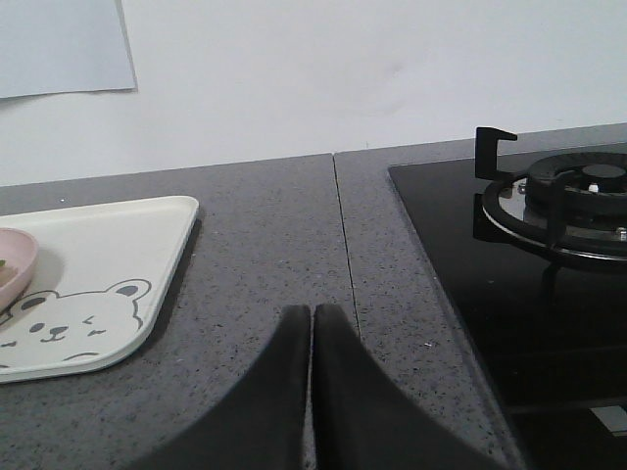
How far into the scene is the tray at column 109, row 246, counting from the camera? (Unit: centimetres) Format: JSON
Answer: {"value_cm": 46.3}
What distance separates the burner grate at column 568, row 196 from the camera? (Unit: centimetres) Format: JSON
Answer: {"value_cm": 38.0}
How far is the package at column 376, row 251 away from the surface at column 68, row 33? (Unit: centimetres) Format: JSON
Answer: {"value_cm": null}
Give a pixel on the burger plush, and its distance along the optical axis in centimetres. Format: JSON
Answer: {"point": null, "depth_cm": null}
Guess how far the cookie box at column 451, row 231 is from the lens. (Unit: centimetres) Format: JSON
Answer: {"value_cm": null}
